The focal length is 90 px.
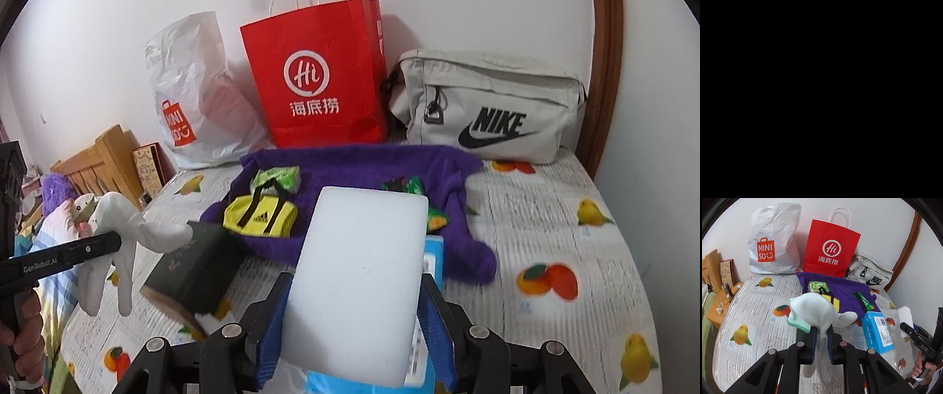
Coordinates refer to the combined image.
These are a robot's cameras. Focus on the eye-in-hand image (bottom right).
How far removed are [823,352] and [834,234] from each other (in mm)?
417

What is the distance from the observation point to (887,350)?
205 millimetres

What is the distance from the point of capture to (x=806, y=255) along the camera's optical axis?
1.287 feet

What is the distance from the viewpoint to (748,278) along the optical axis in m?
0.330

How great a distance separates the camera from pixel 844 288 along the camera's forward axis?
441 millimetres

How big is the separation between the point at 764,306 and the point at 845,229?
0.442 metres

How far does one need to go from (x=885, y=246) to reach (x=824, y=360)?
0.742 metres

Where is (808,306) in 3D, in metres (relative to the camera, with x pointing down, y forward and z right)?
(0.005, 0.103, -0.014)

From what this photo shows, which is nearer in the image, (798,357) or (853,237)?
(798,357)

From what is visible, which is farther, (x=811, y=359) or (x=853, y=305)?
(x=853, y=305)

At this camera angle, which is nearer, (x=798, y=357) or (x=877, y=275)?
(x=798, y=357)

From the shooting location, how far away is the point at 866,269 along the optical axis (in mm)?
440

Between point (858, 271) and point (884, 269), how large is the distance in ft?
0.664

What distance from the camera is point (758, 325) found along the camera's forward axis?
0.221 meters

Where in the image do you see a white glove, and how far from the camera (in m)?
[818,314], 0.102 m

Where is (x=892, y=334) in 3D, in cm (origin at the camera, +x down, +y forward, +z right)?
(15.4, 32.7, 34.4)

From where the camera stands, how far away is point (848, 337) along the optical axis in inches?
10.96

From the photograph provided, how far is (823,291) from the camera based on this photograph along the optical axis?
350 mm
